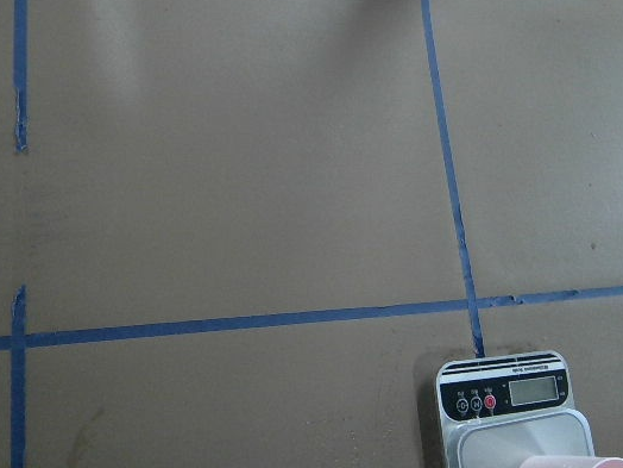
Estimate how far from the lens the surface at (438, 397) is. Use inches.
19.4 inches.

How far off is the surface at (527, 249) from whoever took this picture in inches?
23.1 inches.

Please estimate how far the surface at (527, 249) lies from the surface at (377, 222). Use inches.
6.8 inches.

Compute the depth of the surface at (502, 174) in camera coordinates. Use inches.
23.4 inches.

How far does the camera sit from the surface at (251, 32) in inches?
20.5 inches.

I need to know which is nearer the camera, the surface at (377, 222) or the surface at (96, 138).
The surface at (96, 138).

